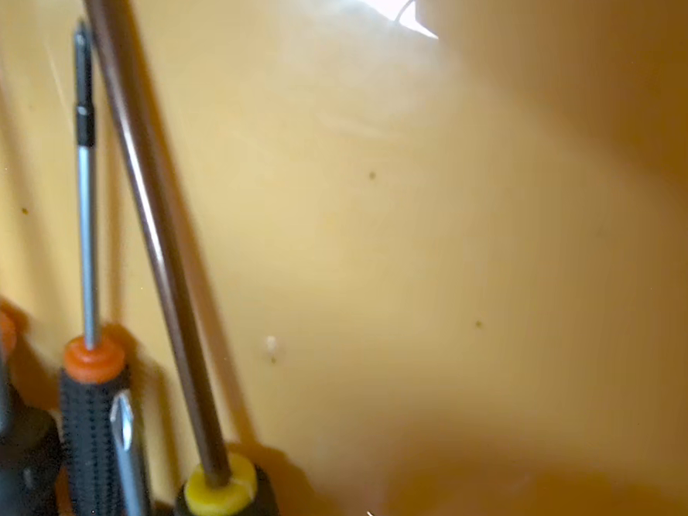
Operator: Point 323,81 — depth?
Robot: ~7.4 cm
Operator: Work out how far point 463,511 is from the camera's viewpoint.
Robot: ~9.3 cm
Operator: How far is point 549,22 from me, looking through this camera?
Robot: ~7.0 cm
Operator: depth from camera for point 62,372
Robot: ~9.2 cm
